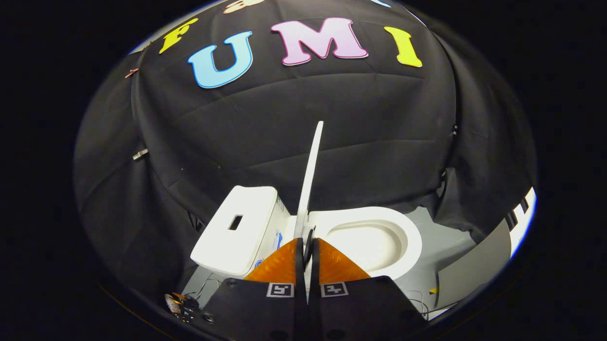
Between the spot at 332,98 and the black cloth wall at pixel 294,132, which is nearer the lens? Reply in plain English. In this photo, of the black cloth wall at pixel 294,132 and the spot at 332,98, the one closer to the camera is the spot at 332,98.
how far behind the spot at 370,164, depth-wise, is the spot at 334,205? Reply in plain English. The extra depth of the spot at 334,205 over the spot at 370,164 is 17.4 cm.
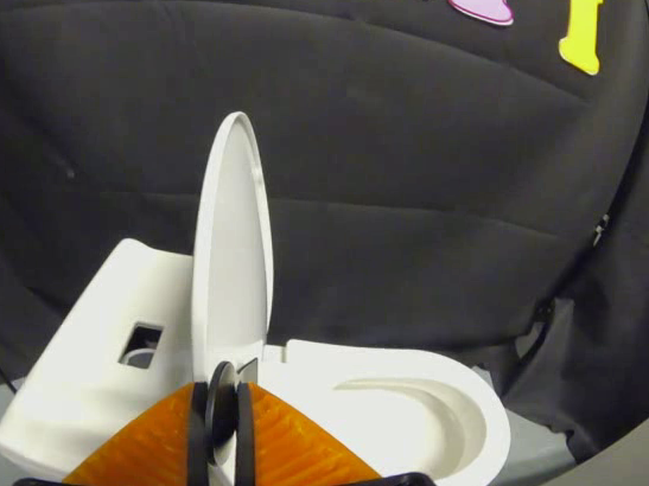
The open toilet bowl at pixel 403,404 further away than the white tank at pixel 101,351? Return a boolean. True
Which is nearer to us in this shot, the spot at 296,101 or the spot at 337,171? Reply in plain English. Measured from the camera, the closer of the spot at 296,101 and the spot at 337,171 is the spot at 296,101.
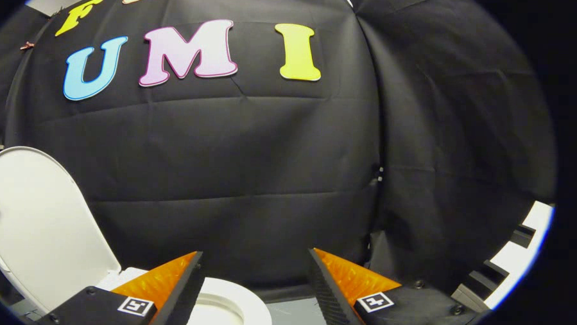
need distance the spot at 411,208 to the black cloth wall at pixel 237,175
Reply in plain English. From the spot at 411,208 to the black cloth wall at pixel 237,175 it is 67.7 cm.
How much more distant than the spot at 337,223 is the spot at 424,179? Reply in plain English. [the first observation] Subtracting the depth of the spot at 337,223 from that of the spot at 424,179 gives 24.0 cm.
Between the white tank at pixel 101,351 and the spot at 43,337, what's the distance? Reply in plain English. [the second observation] The vector from the white tank at pixel 101,351 to the spot at 43,337 has a length of 92.2 cm.
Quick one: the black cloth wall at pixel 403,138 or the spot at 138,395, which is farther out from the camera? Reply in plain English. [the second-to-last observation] In terms of distance to the camera, between the spot at 138,395 and the black cloth wall at pixel 403,138 the larger belongs to the black cloth wall at pixel 403,138.
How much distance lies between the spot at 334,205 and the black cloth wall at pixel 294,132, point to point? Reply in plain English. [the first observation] The distance of the spot at 334,205 from the black cloth wall at pixel 294,132 is about 58.7 cm.
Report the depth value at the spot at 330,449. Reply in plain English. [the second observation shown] The picture puts the spot at 330,449 at a depth of 10.0 cm.
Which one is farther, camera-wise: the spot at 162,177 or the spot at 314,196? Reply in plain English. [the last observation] Of the spot at 162,177 and the spot at 314,196, the more remote from the camera is the spot at 314,196.
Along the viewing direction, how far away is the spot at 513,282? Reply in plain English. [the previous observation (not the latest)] Relative to the camera, the spot at 513,282 sits at a depth of 103.7 cm.
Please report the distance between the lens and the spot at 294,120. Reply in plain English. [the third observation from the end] Looking through the camera, the spot at 294,120 is about 67.5 cm away.
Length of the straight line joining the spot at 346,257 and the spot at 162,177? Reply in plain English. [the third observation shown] The distance separating the spot at 346,257 and the spot at 162,177 is roughly 91.8 cm.
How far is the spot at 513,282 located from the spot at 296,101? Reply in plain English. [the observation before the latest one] The spot at 513,282 and the spot at 296,101 are 84.5 cm apart.
